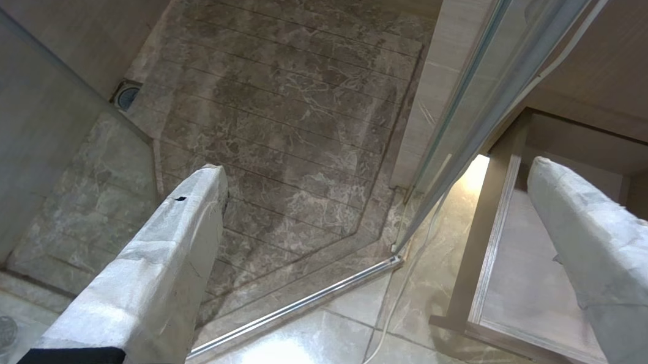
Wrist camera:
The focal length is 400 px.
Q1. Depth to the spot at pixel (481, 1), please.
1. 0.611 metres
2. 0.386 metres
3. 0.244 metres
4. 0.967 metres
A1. 2

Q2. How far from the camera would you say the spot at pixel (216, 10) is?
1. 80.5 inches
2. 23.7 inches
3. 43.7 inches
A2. 3

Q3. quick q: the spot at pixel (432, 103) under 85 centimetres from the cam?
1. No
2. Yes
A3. 2

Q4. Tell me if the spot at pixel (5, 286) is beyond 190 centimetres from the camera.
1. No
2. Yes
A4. 1

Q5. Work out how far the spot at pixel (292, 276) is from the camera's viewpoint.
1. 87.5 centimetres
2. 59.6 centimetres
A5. 1

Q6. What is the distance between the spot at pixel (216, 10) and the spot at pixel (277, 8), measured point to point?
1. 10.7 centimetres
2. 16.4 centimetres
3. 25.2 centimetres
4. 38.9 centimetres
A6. 2

